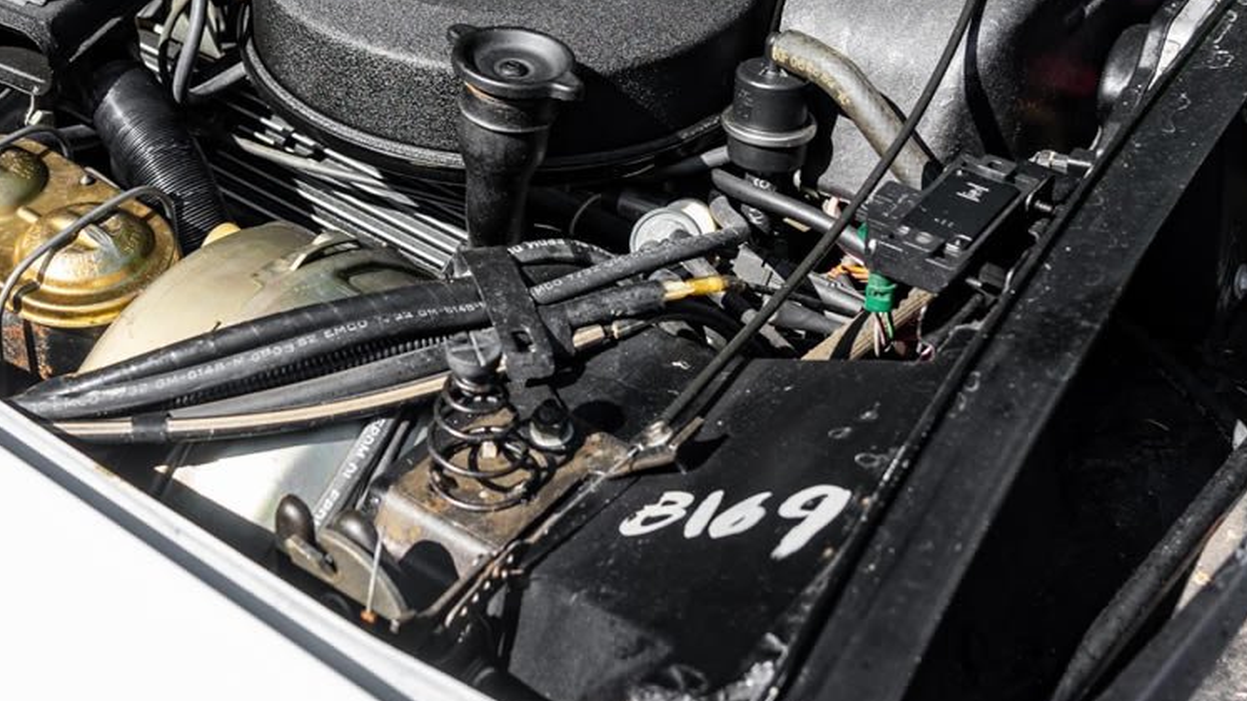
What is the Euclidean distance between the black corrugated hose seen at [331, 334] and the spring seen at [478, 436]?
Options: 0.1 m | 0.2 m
0.1 m

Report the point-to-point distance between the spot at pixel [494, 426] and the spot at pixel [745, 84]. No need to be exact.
0.3 m

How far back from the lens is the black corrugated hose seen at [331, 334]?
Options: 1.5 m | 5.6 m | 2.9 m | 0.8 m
1.5 m

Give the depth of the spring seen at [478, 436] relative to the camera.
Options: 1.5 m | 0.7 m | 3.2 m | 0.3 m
1.5 m

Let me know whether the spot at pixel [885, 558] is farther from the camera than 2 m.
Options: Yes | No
No

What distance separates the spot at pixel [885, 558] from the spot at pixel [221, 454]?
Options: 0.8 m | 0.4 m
0.4 m

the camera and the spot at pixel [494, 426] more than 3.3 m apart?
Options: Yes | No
No

